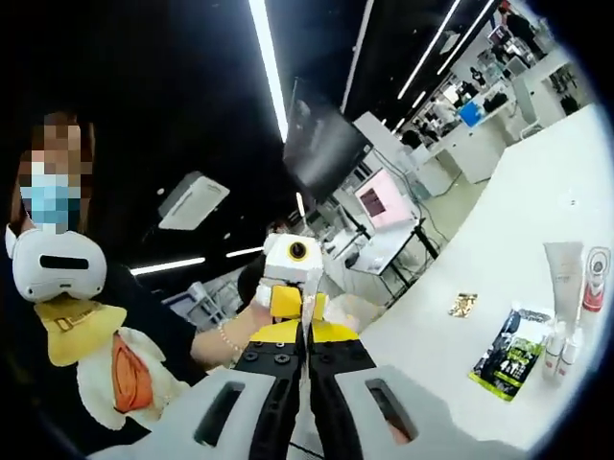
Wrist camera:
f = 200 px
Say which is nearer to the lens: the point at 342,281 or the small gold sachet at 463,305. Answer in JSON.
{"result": "small gold sachet at 463,305"}
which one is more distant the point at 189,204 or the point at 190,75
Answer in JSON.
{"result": "point at 189,204"}
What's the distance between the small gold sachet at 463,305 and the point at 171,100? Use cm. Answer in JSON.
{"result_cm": 242.8}
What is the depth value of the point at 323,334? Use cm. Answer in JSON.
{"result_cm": 8.8}
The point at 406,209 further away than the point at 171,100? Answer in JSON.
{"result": false}
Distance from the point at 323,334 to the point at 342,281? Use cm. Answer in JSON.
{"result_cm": 193.7}
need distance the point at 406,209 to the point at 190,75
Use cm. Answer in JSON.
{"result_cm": 209.7}
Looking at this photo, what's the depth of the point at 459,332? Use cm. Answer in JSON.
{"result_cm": 28.8}
